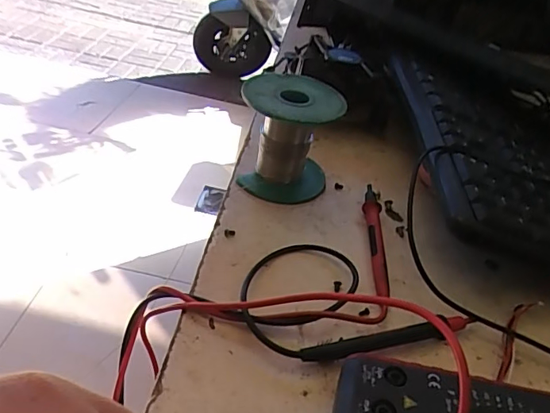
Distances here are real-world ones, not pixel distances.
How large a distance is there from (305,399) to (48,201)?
128.2 cm

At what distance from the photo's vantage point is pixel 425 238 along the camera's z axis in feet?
1.078

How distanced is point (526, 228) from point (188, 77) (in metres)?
1.931

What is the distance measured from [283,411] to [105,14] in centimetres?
215.4

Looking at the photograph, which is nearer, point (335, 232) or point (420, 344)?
point (420, 344)

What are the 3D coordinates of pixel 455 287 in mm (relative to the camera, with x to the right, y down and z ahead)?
(109, 49, 295)

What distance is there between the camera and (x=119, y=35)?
6.667ft

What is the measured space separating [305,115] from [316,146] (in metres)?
0.104

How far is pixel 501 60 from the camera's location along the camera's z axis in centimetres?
67.4

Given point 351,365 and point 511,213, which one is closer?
point 351,365

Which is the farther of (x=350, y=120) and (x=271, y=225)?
(x=350, y=120)

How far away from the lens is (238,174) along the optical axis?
1.155ft

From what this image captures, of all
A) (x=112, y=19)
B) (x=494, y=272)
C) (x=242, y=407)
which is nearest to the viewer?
(x=242, y=407)

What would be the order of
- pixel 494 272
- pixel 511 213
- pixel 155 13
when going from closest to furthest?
pixel 511 213
pixel 494 272
pixel 155 13

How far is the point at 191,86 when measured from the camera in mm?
1996

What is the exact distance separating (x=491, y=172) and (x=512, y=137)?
87 mm

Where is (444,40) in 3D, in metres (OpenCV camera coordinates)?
(0.222, -0.217, 0.635)

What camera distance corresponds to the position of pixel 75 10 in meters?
2.014

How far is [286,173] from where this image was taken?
343 millimetres

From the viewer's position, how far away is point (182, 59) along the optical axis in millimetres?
2054

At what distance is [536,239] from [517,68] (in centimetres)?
49.1

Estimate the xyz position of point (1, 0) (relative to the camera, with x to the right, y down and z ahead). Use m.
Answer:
(-1.090, -0.820, 1.937)

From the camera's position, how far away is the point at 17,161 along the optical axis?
1.369 m
